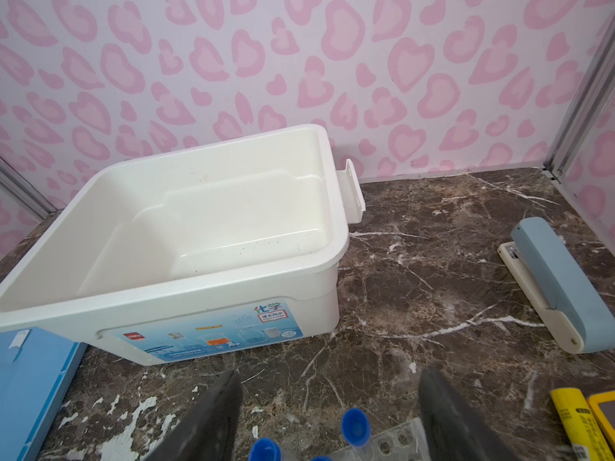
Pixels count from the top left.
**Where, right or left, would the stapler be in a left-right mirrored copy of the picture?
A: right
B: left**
B: left

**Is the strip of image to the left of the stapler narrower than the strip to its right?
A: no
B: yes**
A: no

